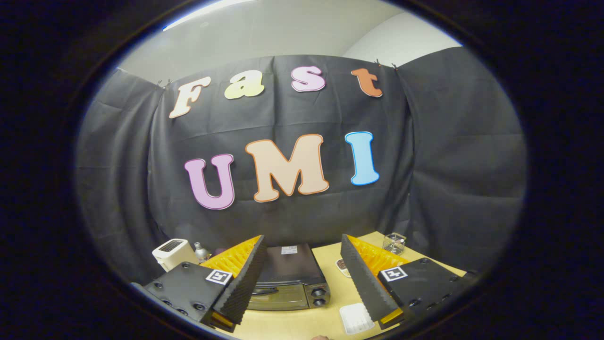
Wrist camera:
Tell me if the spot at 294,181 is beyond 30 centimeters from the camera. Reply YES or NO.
YES
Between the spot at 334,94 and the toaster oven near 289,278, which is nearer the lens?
The toaster oven near 289,278
